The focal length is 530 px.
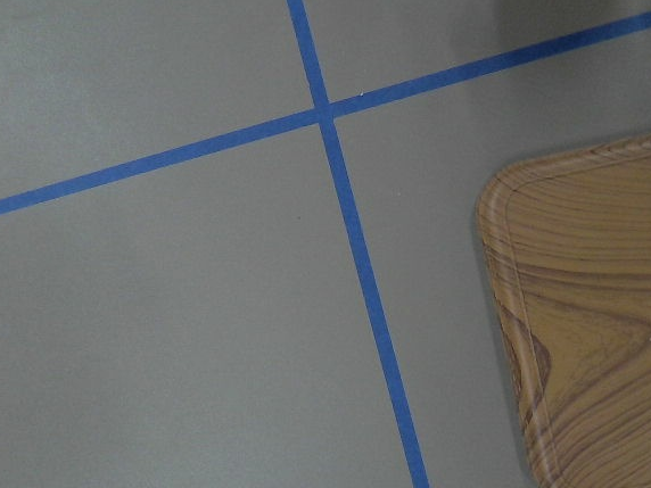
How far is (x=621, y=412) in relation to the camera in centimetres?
30.9

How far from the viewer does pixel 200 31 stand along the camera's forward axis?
1.165 feet

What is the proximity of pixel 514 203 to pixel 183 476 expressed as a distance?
0.922 ft

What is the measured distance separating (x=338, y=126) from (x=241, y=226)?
0.300 ft

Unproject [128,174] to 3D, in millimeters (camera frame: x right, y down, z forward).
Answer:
(-133, -47, 361)

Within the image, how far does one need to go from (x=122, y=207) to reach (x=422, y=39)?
0.227 metres

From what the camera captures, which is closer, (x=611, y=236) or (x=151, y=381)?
(x=611, y=236)

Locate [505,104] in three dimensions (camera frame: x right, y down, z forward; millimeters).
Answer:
(113, -88, 332)

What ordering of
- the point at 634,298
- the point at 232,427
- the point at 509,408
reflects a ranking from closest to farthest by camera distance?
the point at 634,298 < the point at 509,408 < the point at 232,427

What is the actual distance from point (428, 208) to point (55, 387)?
0.283m

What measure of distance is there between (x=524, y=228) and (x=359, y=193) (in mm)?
104

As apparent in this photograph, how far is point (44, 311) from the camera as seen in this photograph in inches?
14.51

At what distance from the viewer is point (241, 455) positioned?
0.352m

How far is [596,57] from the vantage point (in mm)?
325

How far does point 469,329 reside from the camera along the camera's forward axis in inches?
13.11

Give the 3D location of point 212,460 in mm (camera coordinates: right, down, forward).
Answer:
(-76, 146, 354)

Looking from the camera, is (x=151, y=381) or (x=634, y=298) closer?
(x=634, y=298)

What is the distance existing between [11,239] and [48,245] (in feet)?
0.090

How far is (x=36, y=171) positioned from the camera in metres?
0.369

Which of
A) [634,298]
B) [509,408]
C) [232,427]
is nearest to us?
[634,298]

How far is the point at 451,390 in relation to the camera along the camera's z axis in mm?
334

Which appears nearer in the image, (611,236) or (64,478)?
(611,236)

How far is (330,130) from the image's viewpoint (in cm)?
34.5
